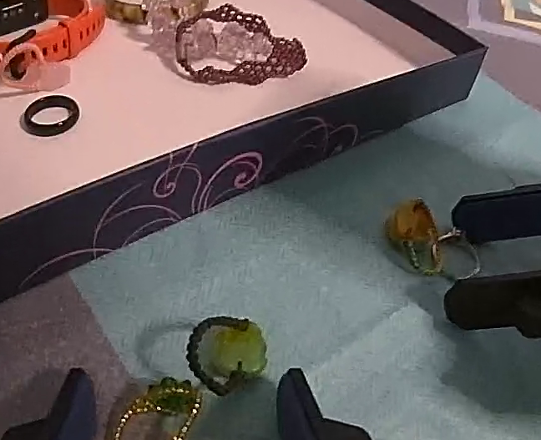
The distance between the lens and point x=265, y=356 is 13.3cm.
The range from the camera to the dark blue tray at x=49, y=240 is 12.8cm.
Point x=486, y=316 has a depth from the camera of 14.4cm.
Point x=265, y=356 and the dark blue tray at x=49, y=240 sit about 6.6cm from each other.
In this image, the depth of point x=270, y=326 is roughly 14.3cm.
Of the two, point x=184, y=9 and point x=344, y=374, the one nearest the camera is point x=344, y=374.
From the lens, point x=173, y=220 is about 16.0cm away.
